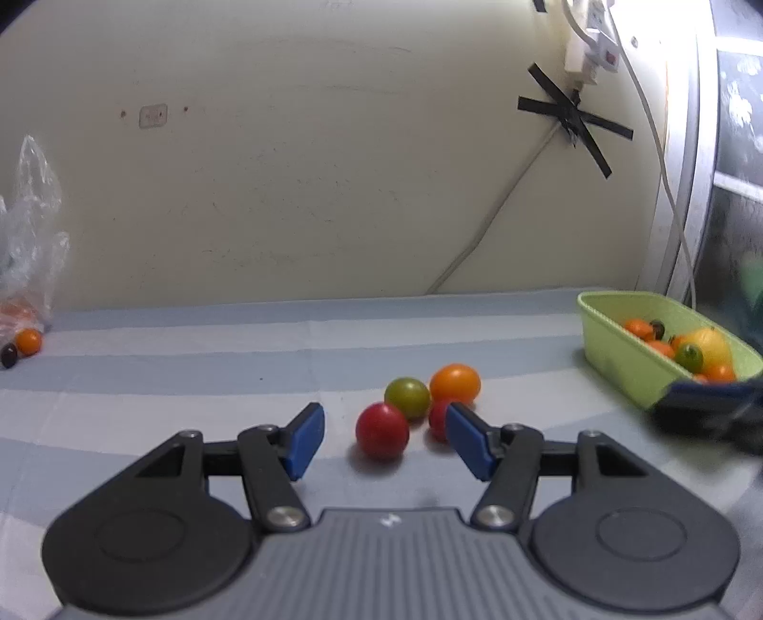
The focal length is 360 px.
1. For horizontal centring in the photo, must the pale green plastic basket at x=642, y=373 travel left or right?
Options: left | right
left
2. To get to the pale green plastic basket at x=642, y=373, must the striped cloth at x=115, y=382 move right or left in the picture?
Options: left | right
right
3. The pale green plastic basket at x=642, y=373 stays where it is. Does the red tomato at x=382, y=431 need to be moved left or right to reach it?
Options: left | right
right
4. Is the red tomato at x=382, y=431 narrow enough for a parallel gripper with a 0.06 m stroke?
Options: No | Yes
Yes
